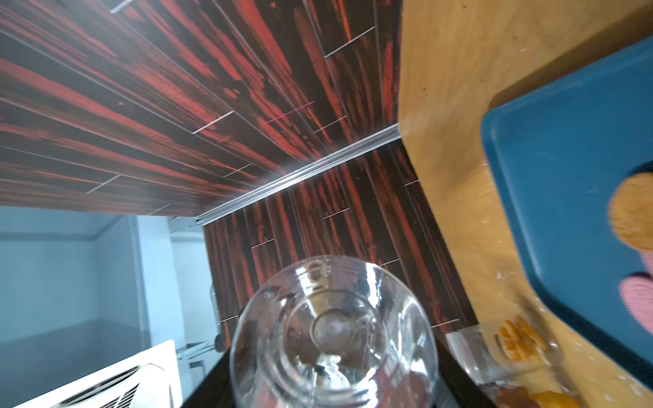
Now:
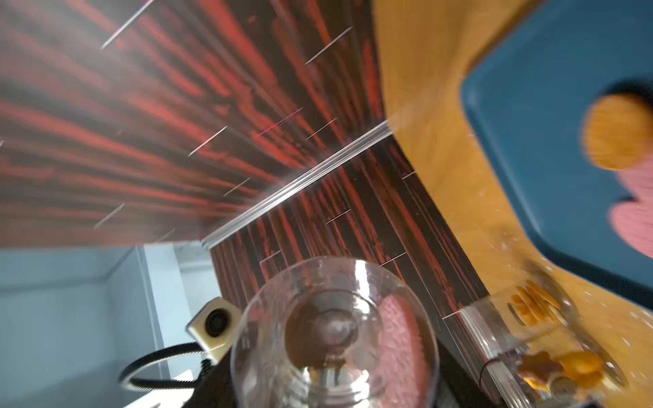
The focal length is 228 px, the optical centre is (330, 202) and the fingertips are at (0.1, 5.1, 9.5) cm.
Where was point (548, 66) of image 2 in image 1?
[585, 125]
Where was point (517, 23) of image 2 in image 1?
[562, 75]
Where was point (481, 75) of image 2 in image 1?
[507, 112]
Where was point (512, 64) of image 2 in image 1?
[544, 112]
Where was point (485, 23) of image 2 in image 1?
[522, 60]
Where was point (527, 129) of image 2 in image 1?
[548, 178]
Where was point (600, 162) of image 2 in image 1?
[622, 236]
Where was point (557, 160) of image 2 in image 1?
[575, 217]
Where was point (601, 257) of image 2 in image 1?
[601, 318]
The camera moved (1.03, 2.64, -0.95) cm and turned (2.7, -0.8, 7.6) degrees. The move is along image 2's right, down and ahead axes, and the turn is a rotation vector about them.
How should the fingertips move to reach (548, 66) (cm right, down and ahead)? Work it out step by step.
In image 1: (585, 125)
Lens distortion: small, but non-square pixels can throw off triangulation
Estimated depth ≈ 16.3 cm
Right of the camera ≈ 15.6 cm
Down from the camera ≈ -9.1 cm
Offset = (right, down, depth) - fingertips = (15.6, -9.1, 16.3) - (0.1, 5.1, 9.5) = (15.5, -14.2, 6.8) cm
Is that point where the fingertips would close? no
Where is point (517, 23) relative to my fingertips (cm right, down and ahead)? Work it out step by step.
In image 1: (562, 75)
Lens distortion: small, but non-square pixels can throw off triangulation
Estimated depth ≈ 17.2 cm
Right of the camera ≈ 14.1 cm
Down from the camera ≈ -12.6 cm
Offset = (right, down, depth) - fingertips = (14.1, -12.6, 17.2) - (0.1, 5.1, 9.5) = (14.0, -17.7, 7.7) cm
Is that point where the fingertips would close? no
